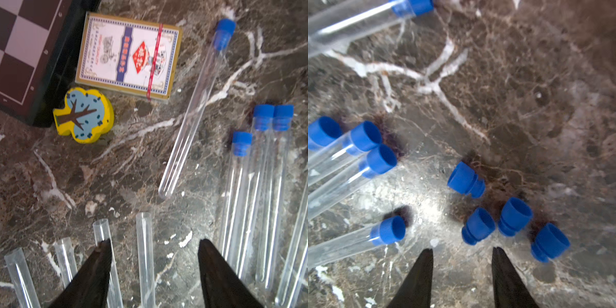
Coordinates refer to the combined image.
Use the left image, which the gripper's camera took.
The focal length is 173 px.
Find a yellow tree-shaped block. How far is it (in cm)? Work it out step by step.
Pixel: (83, 116)
Edges: (71, 134), (101, 93)
Span in the image = √((101 - 71)² + (134 - 93)²) = 51 px
True span ≈ 4.7 cm
Depth = focal length × true span / span in the image = 173 × 4.7 / 51 = 15.9 cm
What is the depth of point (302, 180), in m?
0.16
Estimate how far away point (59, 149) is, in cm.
18.3
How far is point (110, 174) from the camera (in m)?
0.18
